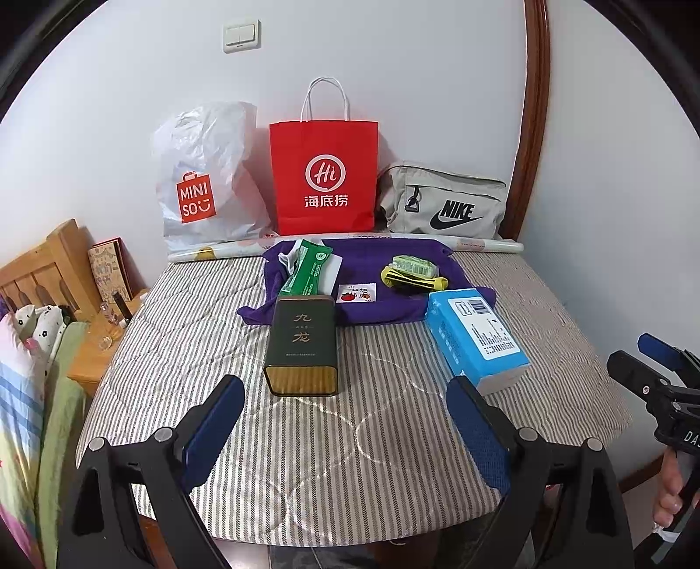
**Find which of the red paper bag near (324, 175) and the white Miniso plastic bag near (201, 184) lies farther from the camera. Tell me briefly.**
The red paper bag is further away.

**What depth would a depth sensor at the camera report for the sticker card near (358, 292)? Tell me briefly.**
About 44.8 centimeters.

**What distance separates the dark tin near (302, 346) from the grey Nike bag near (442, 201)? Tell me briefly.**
approx 47.8 centimeters

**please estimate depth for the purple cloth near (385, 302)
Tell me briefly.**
That's 39.0 centimeters.

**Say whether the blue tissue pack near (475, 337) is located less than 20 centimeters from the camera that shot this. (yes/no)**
No

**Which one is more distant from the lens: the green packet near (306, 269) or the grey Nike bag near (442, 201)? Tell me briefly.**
The farther one is the grey Nike bag.

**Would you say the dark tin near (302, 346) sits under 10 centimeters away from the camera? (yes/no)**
No

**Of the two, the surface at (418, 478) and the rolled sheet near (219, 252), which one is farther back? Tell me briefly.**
Probably the rolled sheet near (219, 252).

